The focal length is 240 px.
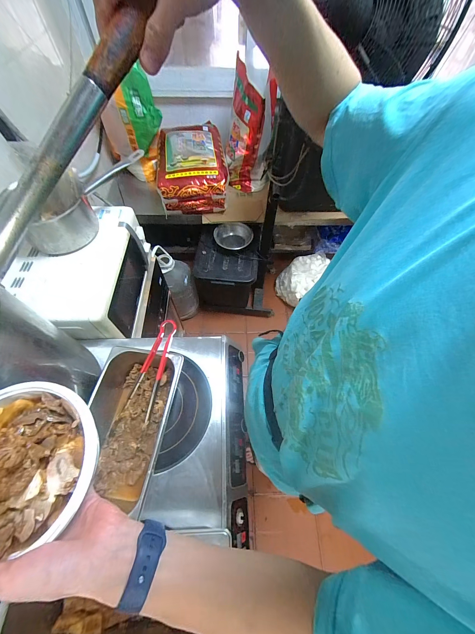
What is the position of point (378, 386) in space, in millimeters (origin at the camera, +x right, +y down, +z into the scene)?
(118, 58, 204)

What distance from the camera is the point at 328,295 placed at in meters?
0.282

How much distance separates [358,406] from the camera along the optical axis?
0.214 metres

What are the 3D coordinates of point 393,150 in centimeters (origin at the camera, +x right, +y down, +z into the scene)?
(16.1, -17.2, 25.2)

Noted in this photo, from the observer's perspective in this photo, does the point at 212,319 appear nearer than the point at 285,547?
No

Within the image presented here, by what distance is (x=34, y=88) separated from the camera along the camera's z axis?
121.6 centimetres

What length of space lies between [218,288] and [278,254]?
1.727ft

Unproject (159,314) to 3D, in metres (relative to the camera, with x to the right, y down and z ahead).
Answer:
(-0.360, -0.011, 1.131)

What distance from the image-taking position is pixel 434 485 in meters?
0.163

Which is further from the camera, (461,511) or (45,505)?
(45,505)

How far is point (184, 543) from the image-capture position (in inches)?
9.76

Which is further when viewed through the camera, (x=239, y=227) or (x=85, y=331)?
(x=239, y=227)

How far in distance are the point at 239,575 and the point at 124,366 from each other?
48.5 cm

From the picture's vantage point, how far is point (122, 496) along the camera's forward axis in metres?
0.511

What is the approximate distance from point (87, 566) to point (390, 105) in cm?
53.1

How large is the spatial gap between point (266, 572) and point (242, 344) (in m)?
1.359

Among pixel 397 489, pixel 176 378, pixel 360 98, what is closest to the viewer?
pixel 397 489

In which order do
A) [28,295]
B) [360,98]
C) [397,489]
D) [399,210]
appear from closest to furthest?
[397,489] → [399,210] → [360,98] → [28,295]

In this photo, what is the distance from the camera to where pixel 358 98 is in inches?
12.37

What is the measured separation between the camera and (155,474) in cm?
53.0

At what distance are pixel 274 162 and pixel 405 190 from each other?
2.961ft

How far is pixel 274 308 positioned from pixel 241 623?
59.33 inches

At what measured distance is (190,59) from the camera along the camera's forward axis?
1.513 meters
